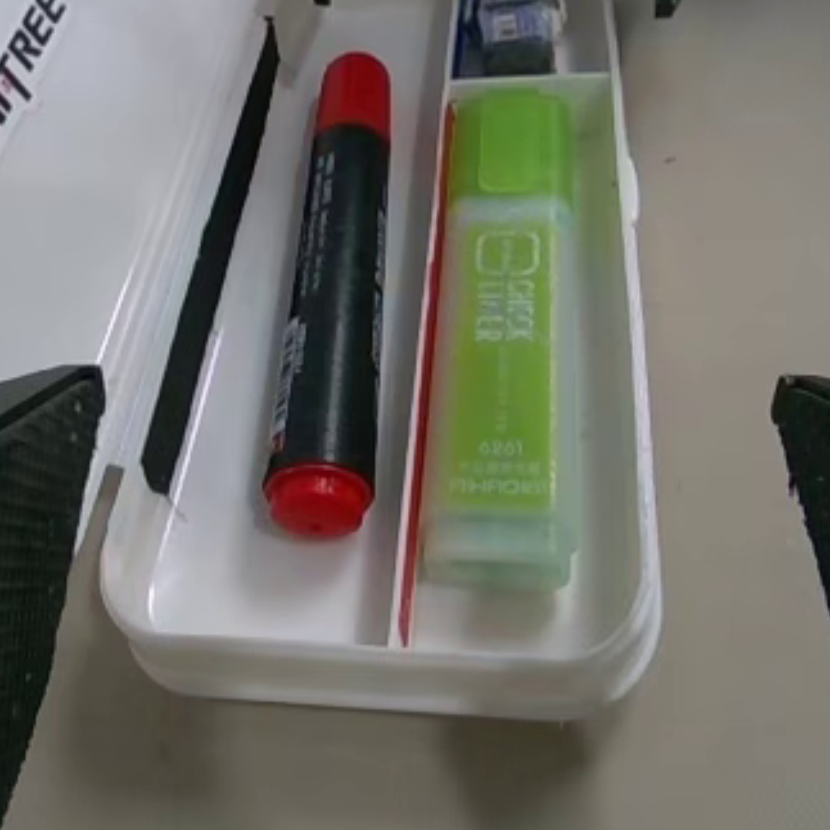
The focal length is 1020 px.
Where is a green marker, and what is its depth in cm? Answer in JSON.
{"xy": [499, 330], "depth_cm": 18.3}
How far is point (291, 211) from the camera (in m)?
0.22
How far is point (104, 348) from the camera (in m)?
0.19
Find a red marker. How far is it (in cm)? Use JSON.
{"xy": [325, 291], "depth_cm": 19.3}
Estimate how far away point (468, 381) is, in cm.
17.8
